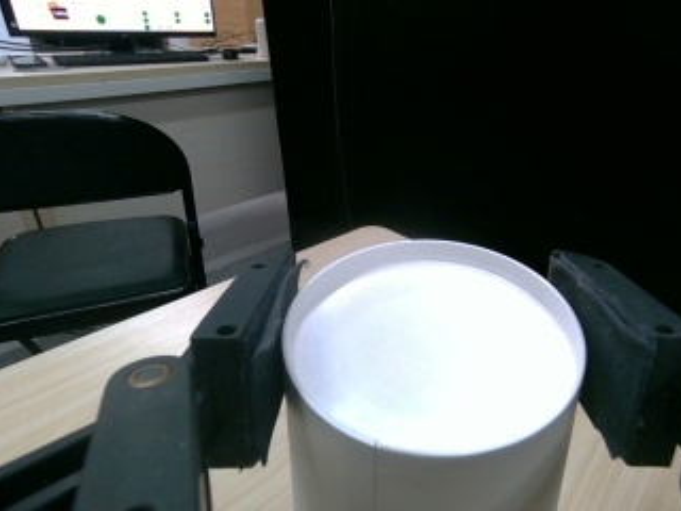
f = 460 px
the top cup @ [428, 360] depth value ... 3.2 inches
the spot at [554, 322] depth value ... 3.3 inches
the spot at [81, 79] depth value ... 49.2 inches
